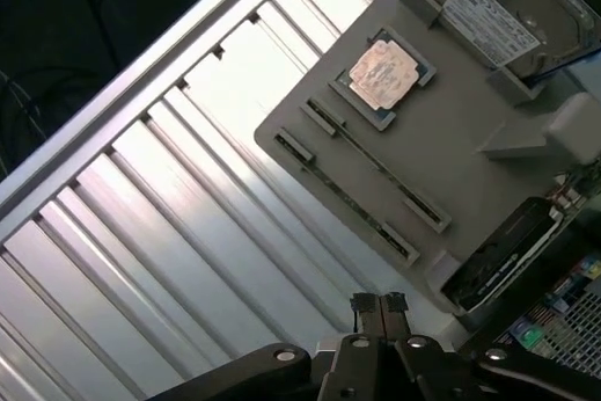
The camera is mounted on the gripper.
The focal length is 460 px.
left or right: which way must the tray seen at [463, 131] shift to be centred horizontally in the frame?
=> Left.
Is a finger opening of 2 cm wide enough for the processor? (yes/no)
=> No.
In the image, is the ram up or down from the processor?
=> Down.
